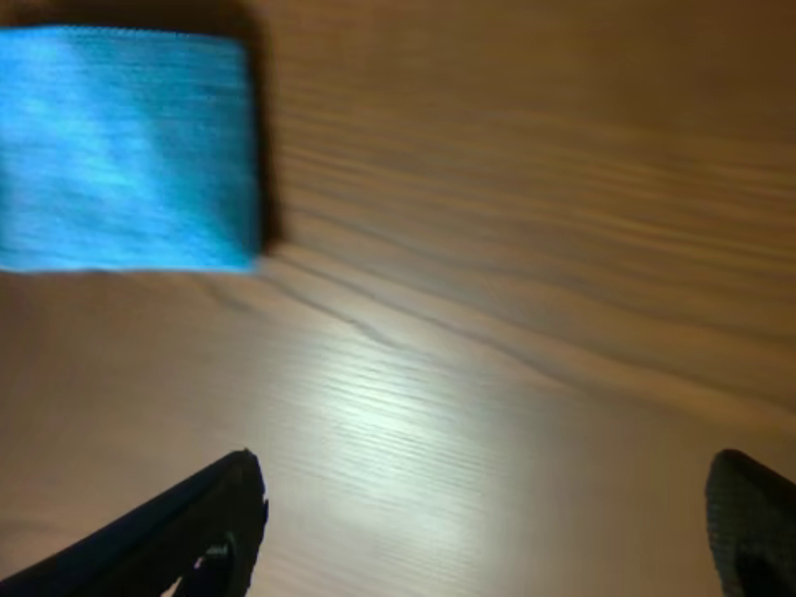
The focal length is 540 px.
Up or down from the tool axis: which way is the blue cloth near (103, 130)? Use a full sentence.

To aim directly at the blue cloth near (103, 130), the end effector must shift, in its own frame, up.

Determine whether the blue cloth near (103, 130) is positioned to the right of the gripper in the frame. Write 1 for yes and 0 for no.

0

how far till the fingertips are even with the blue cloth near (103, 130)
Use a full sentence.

The axial distance from the jaws to the blue cloth near (103, 130) is 17.8 centimeters.

